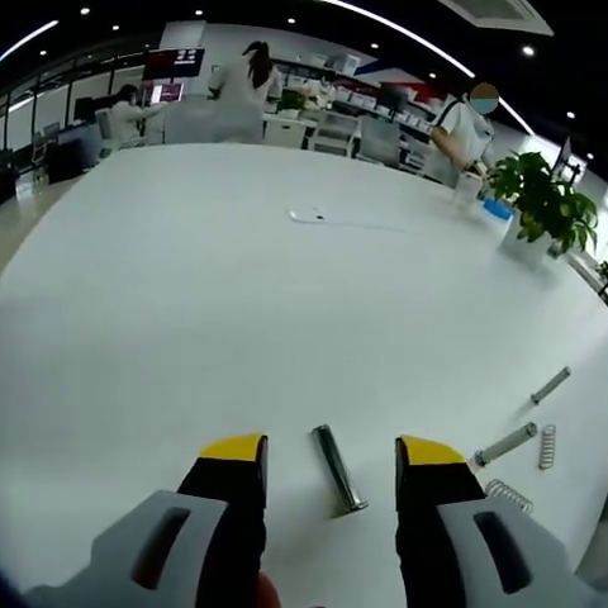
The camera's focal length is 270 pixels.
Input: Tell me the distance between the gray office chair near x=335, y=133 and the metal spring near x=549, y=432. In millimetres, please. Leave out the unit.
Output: 3002
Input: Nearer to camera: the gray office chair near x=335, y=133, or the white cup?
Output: white cup
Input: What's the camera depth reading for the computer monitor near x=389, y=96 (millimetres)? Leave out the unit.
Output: 2960
